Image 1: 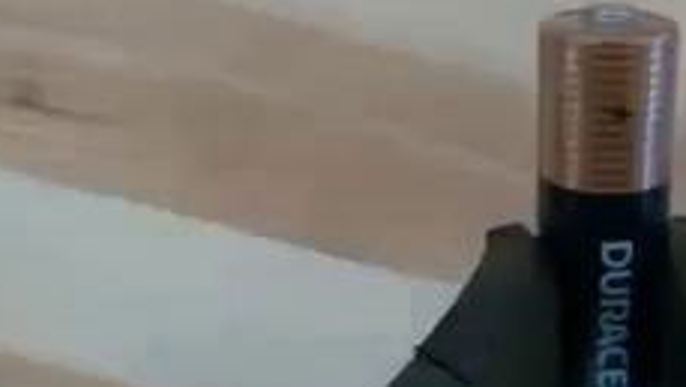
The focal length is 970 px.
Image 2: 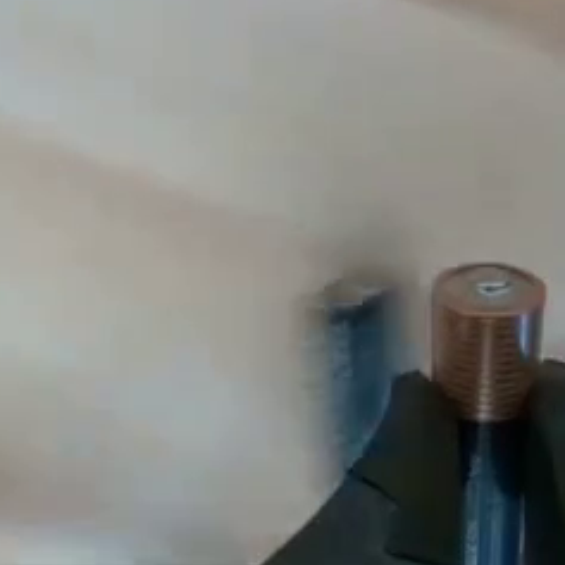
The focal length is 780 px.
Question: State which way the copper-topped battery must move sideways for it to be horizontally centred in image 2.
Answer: left

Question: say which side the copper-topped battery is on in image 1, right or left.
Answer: right

